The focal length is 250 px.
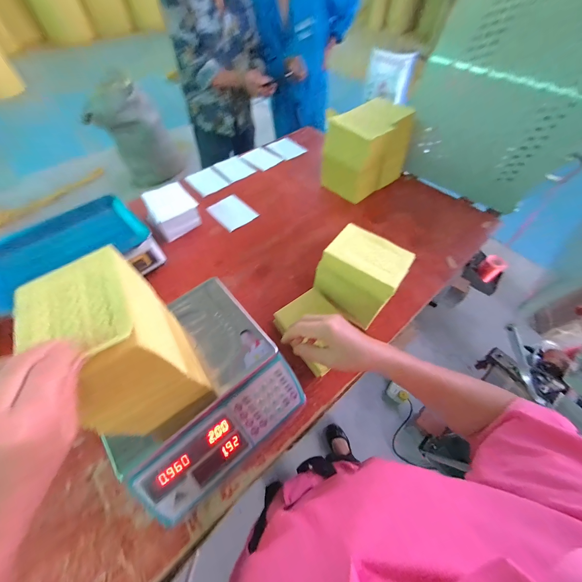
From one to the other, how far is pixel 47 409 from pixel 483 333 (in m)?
1.738

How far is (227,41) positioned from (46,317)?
145.5 centimetres

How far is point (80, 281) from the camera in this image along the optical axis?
11.63 inches

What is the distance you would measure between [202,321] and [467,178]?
1.237 meters

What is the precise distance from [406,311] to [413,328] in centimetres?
104.8

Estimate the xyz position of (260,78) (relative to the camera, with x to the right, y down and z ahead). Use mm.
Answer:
(-141, -974, 1135)

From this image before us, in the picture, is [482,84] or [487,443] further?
[482,84]

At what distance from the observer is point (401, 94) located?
220.5cm

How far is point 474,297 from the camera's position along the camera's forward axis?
1.452m

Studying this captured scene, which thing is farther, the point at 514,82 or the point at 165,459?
the point at 514,82

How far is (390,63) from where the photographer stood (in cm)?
210.5

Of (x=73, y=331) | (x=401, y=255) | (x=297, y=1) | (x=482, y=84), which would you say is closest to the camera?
(x=73, y=331)

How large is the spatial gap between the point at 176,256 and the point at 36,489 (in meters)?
0.586

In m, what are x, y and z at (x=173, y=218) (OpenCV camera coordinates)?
(-0.331, -0.204, 0.701)

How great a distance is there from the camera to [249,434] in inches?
16.95

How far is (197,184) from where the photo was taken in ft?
2.904

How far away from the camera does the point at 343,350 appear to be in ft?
1.114

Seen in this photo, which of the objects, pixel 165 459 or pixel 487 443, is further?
pixel 165 459

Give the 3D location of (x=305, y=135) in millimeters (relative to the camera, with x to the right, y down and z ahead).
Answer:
(64, -707, 1130)

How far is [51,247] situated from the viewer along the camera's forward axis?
59.5 centimetres

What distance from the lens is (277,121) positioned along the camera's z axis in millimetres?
1653

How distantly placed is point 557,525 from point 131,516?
54.4cm

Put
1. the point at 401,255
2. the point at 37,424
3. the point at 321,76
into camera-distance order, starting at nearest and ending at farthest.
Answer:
the point at 37,424
the point at 401,255
the point at 321,76
